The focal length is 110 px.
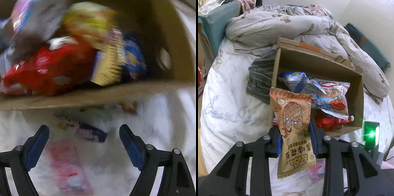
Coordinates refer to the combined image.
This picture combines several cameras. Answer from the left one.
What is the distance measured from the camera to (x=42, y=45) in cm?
9.2

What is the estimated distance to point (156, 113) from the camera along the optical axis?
0.441 ft

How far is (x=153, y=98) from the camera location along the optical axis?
0.140 meters

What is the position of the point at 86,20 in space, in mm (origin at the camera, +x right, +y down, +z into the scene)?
(-9, -84, 91)

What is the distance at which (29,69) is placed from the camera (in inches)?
3.38

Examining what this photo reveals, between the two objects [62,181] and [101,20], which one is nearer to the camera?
[101,20]

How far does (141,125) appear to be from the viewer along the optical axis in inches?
5.35

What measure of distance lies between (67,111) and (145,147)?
125mm

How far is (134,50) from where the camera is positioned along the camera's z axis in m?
0.110

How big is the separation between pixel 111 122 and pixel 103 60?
0.287 ft

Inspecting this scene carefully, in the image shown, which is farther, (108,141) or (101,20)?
(108,141)

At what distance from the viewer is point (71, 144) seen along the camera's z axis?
149mm

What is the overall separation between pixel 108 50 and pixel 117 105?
79 millimetres

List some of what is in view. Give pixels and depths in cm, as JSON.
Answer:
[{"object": "pink packet", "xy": [68, 164], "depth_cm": 14.1}, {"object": "dark-ended packet", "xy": [88, 131], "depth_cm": 14.8}]

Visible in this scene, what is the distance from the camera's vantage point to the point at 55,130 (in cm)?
15.8

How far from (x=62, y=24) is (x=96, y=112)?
0.423ft

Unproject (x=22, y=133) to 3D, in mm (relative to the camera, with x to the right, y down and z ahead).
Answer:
(-154, 74, 167)
